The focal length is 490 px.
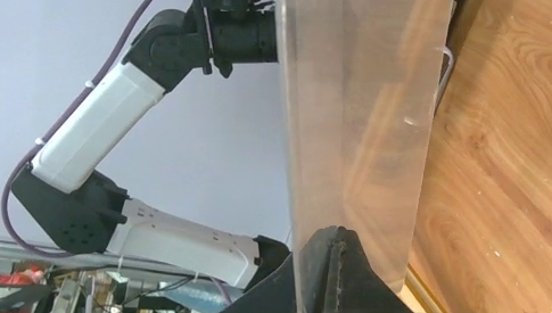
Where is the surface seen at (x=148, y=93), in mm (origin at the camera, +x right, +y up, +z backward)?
(-136, 67, -559)

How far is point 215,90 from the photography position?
3.049 feet

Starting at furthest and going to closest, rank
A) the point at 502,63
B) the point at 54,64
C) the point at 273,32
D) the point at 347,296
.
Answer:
the point at 54,64
the point at 273,32
the point at 502,63
the point at 347,296

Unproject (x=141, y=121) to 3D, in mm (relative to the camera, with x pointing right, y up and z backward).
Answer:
(-243, 64, -949)

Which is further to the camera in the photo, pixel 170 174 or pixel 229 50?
pixel 170 174

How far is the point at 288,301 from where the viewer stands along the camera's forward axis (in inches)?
3.47

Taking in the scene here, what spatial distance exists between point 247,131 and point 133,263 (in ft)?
1.264

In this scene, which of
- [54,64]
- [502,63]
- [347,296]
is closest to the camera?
[347,296]

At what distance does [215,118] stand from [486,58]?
56.2 centimetres

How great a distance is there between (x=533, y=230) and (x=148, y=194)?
789 millimetres

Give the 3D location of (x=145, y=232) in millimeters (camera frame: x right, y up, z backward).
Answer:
(-167, -100, -659)

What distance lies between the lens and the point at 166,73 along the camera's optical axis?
0.548 metres

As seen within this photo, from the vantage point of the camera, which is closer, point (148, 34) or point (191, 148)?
point (148, 34)

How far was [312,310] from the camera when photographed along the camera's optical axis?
9.1 centimetres

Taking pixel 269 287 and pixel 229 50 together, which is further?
pixel 229 50

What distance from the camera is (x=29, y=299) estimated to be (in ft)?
3.227

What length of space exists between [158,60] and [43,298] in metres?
0.704

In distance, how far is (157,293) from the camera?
1.127m

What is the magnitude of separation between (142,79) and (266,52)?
13.5 cm

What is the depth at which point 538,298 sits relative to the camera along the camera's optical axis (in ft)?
1.186

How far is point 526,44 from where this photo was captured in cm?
44.7

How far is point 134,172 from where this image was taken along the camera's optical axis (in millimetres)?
994

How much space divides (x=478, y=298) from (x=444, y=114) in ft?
0.749
